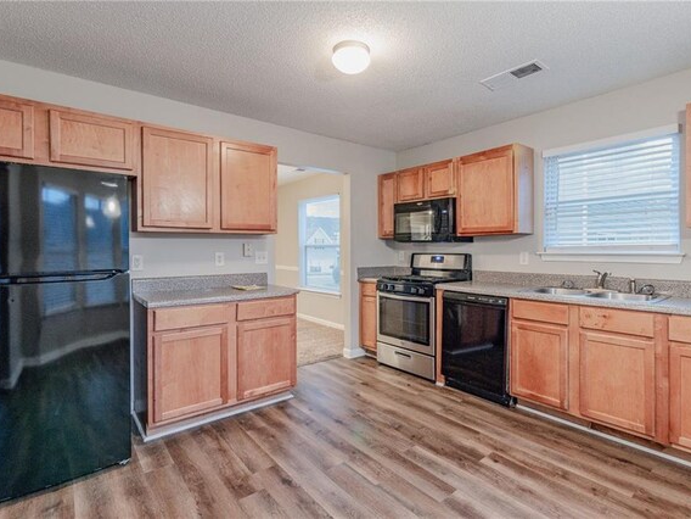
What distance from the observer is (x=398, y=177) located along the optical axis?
14.5 ft

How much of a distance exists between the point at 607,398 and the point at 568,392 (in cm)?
24

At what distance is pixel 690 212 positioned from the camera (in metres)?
2.38

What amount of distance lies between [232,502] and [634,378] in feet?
8.13

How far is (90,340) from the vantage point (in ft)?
7.06

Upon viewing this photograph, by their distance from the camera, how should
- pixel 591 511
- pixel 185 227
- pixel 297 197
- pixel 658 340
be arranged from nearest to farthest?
pixel 591 511 → pixel 658 340 → pixel 185 227 → pixel 297 197

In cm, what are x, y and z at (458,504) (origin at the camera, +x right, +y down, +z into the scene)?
(56, 122, 189)

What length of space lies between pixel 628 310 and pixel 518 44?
1782mm

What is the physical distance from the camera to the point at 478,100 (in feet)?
10.3

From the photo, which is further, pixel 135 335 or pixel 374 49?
pixel 135 335

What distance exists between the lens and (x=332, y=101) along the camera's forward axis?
3.18 meters

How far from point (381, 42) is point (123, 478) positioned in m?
2.92

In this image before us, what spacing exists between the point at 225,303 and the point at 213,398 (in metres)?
0.69

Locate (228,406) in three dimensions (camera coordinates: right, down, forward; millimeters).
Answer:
(-877, 1100, 2884)

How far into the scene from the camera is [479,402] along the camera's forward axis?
313 centimetres

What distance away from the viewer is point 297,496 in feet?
6.55

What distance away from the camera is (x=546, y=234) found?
3412 mm

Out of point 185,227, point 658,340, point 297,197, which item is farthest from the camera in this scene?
point 297,197

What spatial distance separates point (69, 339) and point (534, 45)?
3.15 meters

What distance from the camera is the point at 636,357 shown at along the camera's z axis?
234 cm

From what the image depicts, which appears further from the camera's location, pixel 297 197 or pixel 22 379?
pixel 297 197

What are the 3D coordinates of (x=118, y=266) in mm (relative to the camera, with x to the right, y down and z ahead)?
(-1303, 38, 2229)
